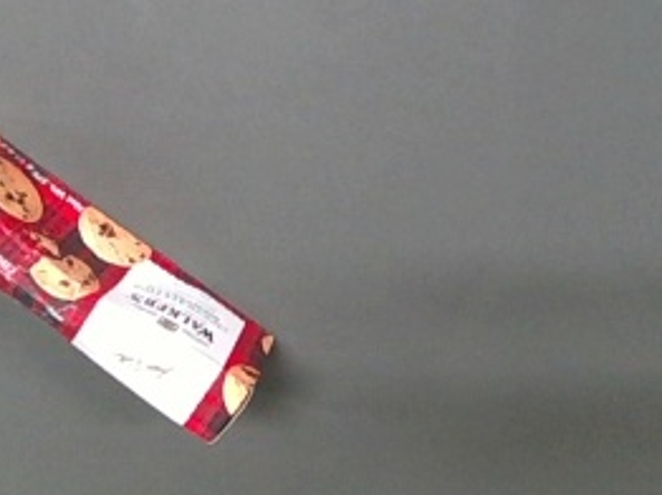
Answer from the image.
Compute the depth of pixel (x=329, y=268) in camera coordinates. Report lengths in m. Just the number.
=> 0.556
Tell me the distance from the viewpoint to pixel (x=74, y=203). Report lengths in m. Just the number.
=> 0.526
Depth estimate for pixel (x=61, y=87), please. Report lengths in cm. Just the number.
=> 52.9
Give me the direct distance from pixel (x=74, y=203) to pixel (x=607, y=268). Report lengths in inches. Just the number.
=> 11.8
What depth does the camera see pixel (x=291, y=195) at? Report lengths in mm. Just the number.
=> 547
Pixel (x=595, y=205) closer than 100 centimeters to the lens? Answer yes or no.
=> yes
